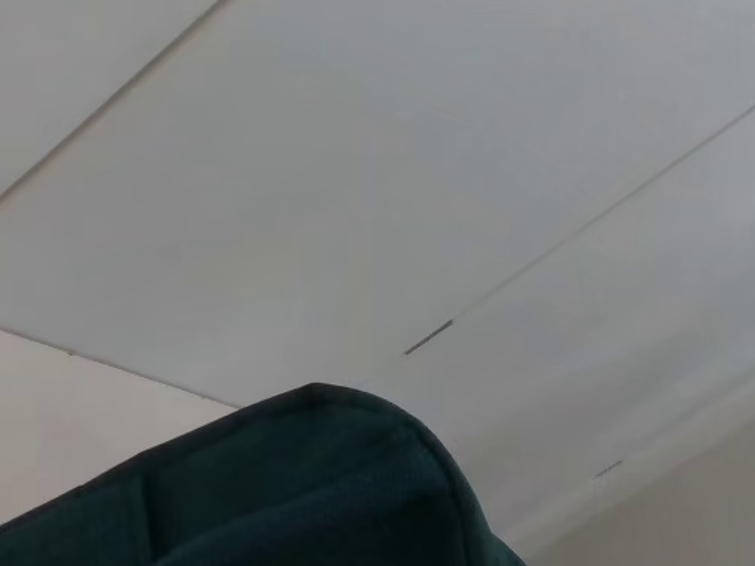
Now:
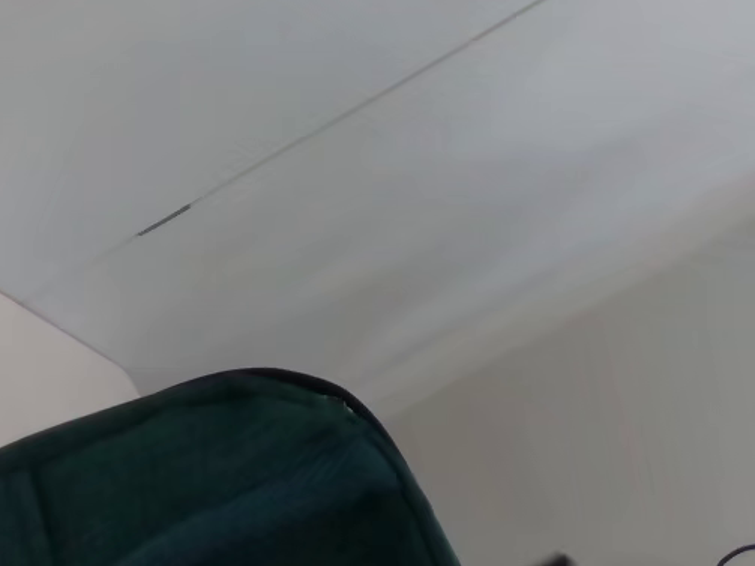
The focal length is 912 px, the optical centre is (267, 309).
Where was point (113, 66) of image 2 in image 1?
[369, 230]
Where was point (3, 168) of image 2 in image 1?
[278, 329]
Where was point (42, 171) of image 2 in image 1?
[312, 324]
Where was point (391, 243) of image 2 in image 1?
[671, 311]
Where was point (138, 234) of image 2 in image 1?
[405, 354]
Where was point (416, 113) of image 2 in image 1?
[686, 193]
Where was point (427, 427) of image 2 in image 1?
[734, 470]
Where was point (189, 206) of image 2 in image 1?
[452, 321]
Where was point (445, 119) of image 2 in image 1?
[719, 191]
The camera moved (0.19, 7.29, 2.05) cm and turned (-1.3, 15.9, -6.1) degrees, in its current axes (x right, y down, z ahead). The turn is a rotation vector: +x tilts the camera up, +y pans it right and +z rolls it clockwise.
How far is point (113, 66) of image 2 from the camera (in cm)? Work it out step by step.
In image 1: (369, 230)
Lens distortion: small
Corrected for the turn = (369, 230) rotated by (1.3, -15.9, 6.1) degrees = (124, 206)
Shift in y = 206 - 66 = 140 px
Pixels from centre = 206 - 309 = -103 px
Depth = (focal length · move down - pixels from centre · move ahead) / shift = (912 · 7.29 - (-103) · 2.05) / 140 = (6648.48 - (-211.15)) / 140 = 6859.63 / 140 = 49.0 cm
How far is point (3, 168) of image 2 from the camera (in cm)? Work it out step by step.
In image 1: (278, 329)
Lens distortion: small
Corrected for the turn = (278, 329) rotated by (1.3, -15.9, 6.1) degrees = (18, 296)
Shift in y = 296 - 168 = 128 px
Pixels from centre = 296 - 309 = -13 px
Depth = (focal length · move down - pixels from centre · move ahead) / shift = (912 · 7.29 - (-13) · 2.05) / 128 = (6648.48 - (-26.65)) / 128 = 6675.13 / 128 = 52.1 cm
